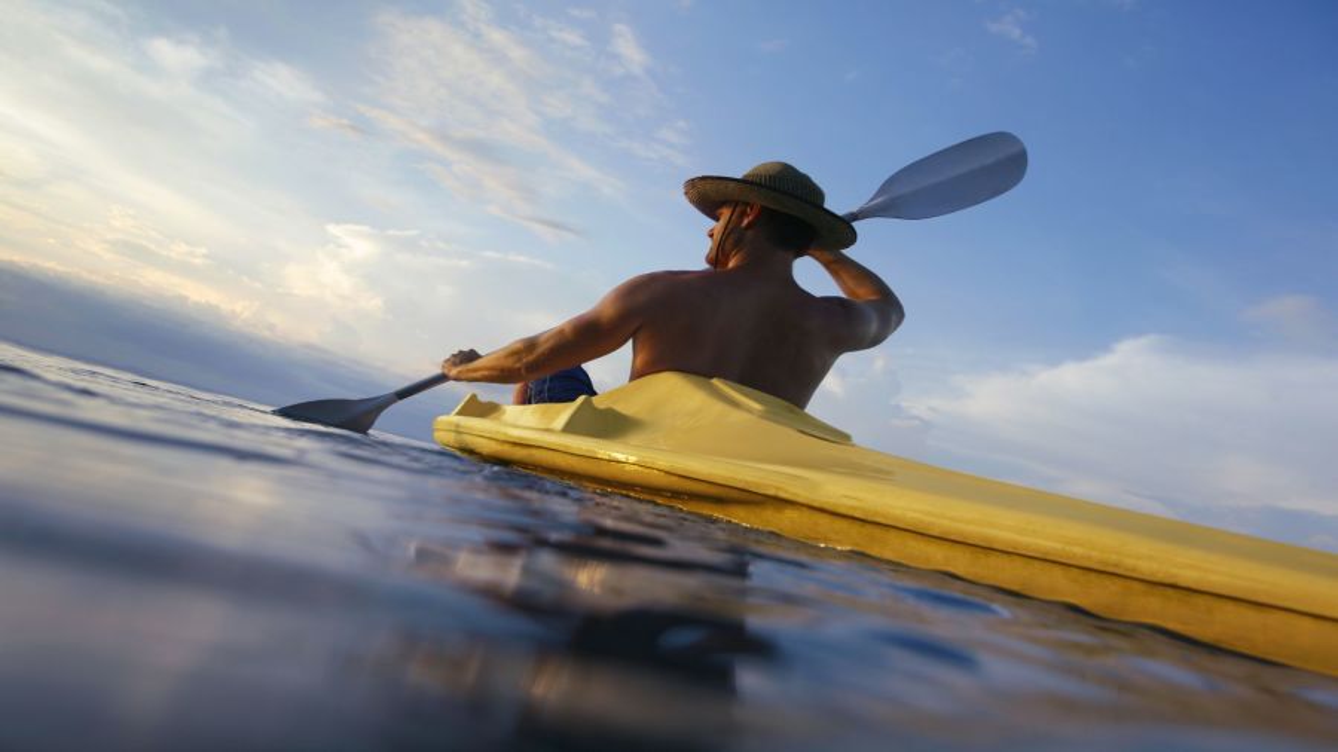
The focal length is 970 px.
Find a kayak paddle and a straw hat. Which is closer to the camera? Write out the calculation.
Kayak paddle: at (898, 202), depth ≈ 271.2 cm
Straw hat: at (773, 196), depth ≈ 185.6 cm
Compare the depths: 185.6 < 271.2
Closer: straw hat
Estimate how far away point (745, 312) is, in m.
1.773
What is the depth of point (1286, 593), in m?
0.931
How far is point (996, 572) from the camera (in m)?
1.060
